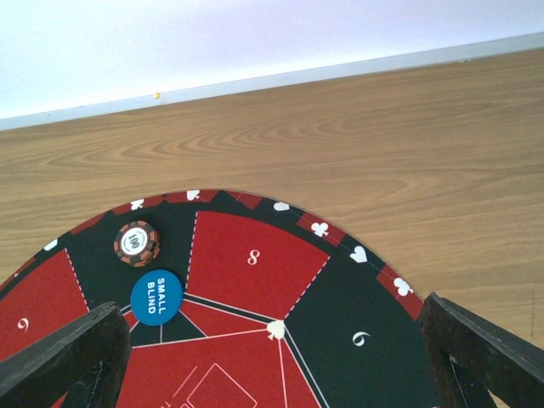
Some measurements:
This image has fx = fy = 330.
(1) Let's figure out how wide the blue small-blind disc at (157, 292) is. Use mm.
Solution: 48 mm
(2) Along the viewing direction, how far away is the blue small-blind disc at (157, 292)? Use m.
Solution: 0.296 m
